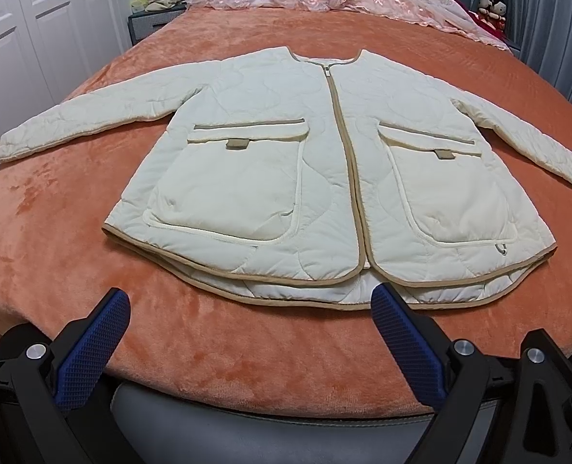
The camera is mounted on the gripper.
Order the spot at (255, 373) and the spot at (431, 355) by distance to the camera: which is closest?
the spot at (431, 355)

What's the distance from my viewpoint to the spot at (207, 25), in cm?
86.6cm

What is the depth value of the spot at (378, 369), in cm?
21.8cm

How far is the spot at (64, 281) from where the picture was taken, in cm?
23.6cm

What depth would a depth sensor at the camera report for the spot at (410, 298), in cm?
24.8cm

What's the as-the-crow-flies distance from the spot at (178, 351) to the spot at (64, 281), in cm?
14.2cm

